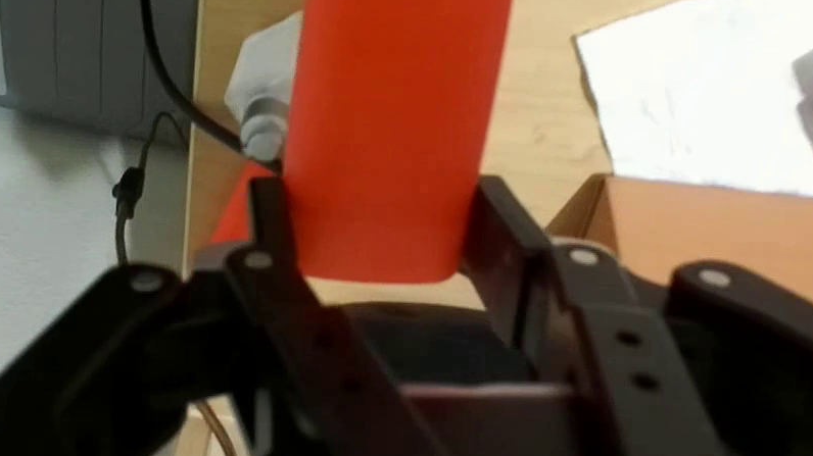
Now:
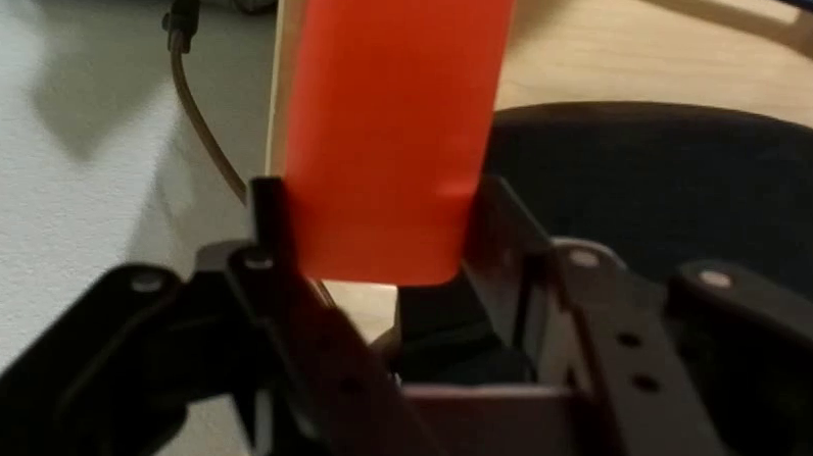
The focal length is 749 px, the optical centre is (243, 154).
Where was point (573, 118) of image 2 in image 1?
[385, 316]
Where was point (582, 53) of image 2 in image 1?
hidden
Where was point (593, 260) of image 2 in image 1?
on the gripper
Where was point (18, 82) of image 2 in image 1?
out of view
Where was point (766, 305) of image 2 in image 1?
on the gripper
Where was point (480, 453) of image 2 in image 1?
on the gripper
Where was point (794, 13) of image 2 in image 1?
hidden
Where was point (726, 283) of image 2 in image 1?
on the gripper
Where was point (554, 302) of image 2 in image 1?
on the gripper
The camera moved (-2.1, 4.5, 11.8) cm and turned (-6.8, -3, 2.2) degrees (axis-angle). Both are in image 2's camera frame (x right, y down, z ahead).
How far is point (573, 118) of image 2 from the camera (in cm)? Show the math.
In image 1: (385, 316)
Lens distortion: small
With the camera's turn undone = (385, 316) rotated by (6.8, 3, -2.2) degrees = (428, 220)
Disparity in x = 428 - 573 = -145 px
Pixels from centre = 428 - 243 = 185 px
Depth = (focal length × move right - pixels from centre × move ahead) / disparity = (749 × (-2.1) - 185 × 11.8) / (-145) = (-1572.9 - 2183) / (-145) = -3755.9 / (-145) = 25.9 cm
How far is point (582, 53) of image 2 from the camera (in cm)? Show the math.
In image 1: hidden, so can't triangulate
Estimated depth ≈ 25.6 cm
